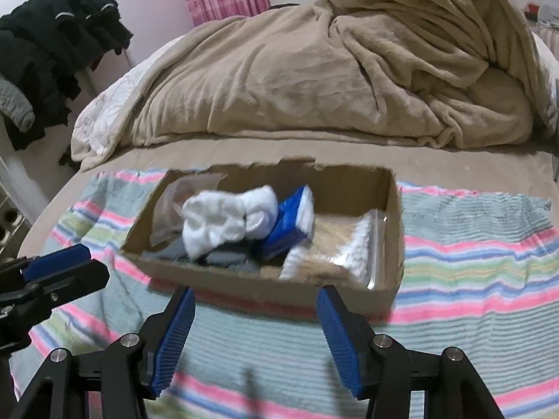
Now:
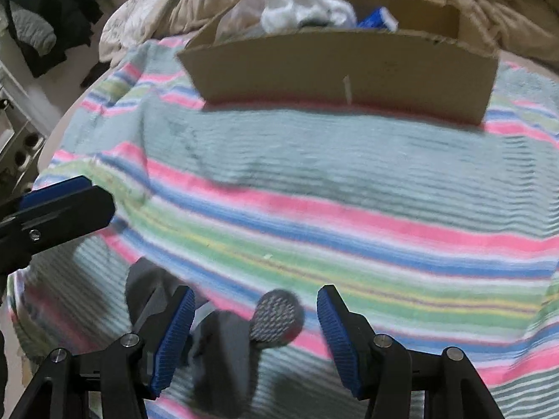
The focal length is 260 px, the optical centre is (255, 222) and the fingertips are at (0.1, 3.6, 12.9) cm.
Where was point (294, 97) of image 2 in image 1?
[218, 293]
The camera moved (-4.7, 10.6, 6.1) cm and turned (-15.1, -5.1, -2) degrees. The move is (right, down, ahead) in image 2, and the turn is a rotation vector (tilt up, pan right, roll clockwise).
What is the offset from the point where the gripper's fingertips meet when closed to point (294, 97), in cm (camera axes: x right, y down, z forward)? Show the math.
Match in image 1: (218, 293)
Lens distortion: too large to triangulate
Estimated depth ≈ 19.3 cm
Right of the camera ≈ 3.2 cm
Down from the camera ≈ -10.2 cm
Offset = (right, down, depth) - fingertips = (3.2, -10.2, 19.3) - (0.1, 3.6, 12.9) = (3.1, -13.8, 6.4) cm
Between the fingers? no
